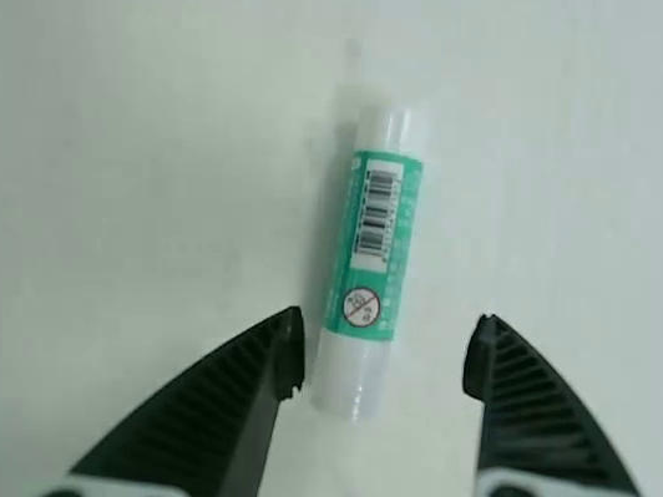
Q1. Under 10 centimetres from the camera, the surface at <561, 80>?
A1. no

Q2. What depth does the camera see the surface at <6, 449> at, in cm?
A2. 19.9

Q3. Say how far the surface at <561, 80> is from the surface at <6, 449>. [cm]
A3. 23.6

Q4. How far back from the lens is the surface at <524, 490>, in cm?
A4. 7.9

Q5. depth of the surface at <399, 64>
[cm]
A5. 19.8

Q6. i need the depth for the surface at <386, 388>
[cm]
A6. 20.8

Q7. How far into the scene is the surface at <560, 15>, counting from the camera, in cm?
A7. 20.3

Q8. Estimate the camera's range to the surface at <183, 39>. [cm]
A8. 19.0

